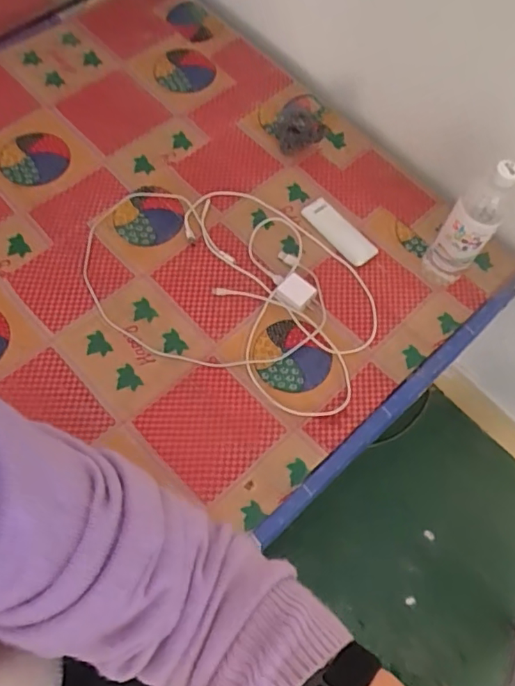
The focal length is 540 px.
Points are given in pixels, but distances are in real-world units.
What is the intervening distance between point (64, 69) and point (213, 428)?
71.9 cm

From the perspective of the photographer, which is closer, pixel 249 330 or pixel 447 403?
pixel 249 330

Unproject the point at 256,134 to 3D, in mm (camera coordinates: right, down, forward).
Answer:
(-2, -378, 975)

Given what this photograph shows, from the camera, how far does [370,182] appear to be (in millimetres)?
969

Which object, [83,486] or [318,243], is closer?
[83,486]

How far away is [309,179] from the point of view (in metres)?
0.931

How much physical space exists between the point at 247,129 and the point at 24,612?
35.47 inches

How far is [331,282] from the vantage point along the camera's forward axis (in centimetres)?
85.5

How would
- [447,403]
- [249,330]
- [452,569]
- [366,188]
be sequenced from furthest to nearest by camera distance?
[447,403] → [452,569] → [366,188] → [249,330]

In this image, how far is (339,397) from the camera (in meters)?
0.767

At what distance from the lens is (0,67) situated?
954 mm

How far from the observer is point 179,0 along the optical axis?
3.628 feet

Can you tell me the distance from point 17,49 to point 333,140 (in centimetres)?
61.0

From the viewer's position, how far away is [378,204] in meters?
0.952

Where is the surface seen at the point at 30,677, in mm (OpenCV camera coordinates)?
(-125, 184, 295)

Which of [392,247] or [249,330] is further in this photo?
[392,247]

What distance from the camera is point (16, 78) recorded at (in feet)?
3.159

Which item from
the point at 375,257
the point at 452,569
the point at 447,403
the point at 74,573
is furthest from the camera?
the point at 447,403

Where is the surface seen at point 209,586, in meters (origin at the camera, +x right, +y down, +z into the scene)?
(-0.026, 0.131, 0.290)

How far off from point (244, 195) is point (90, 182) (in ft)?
0.833

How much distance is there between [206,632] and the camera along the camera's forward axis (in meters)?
0.288

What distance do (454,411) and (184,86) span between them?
3.179 ft

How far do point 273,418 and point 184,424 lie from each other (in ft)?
0.404
